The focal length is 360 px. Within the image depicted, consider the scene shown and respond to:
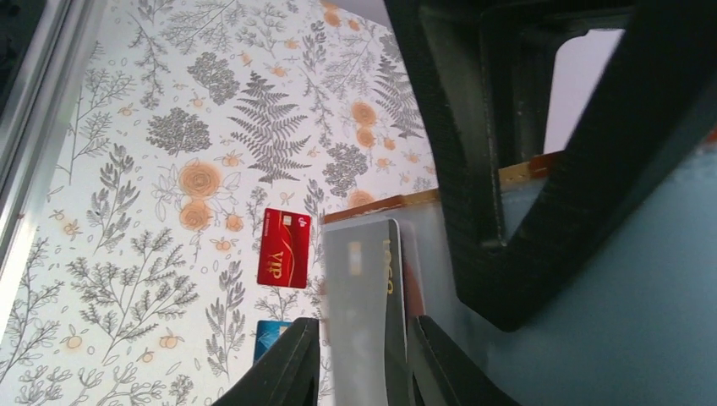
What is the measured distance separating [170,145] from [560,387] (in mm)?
405

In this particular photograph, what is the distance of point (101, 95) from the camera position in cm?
36.6

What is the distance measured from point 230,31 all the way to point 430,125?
1.594 feet

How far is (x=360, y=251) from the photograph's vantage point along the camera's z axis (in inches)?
3.94

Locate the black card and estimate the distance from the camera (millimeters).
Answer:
(359, 279), 100 millimeters

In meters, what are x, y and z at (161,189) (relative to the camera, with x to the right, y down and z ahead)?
(-0.198, -0.016, 0.360)

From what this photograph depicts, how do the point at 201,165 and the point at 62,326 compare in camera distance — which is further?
the point at 201,165

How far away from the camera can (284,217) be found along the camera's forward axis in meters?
0.411

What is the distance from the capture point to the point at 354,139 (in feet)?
1.651

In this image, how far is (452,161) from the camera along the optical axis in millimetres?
72

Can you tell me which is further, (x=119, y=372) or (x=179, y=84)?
(x=179, y=84)

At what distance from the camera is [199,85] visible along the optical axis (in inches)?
16.62

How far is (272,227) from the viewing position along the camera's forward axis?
15.75 inches

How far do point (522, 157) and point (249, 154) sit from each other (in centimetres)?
38.3

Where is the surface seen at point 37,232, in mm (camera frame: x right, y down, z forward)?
(-271, 22, 302)

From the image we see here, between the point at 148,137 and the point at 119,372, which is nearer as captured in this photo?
the point at 119,372

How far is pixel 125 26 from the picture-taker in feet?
1.329

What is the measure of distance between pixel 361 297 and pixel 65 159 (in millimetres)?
363
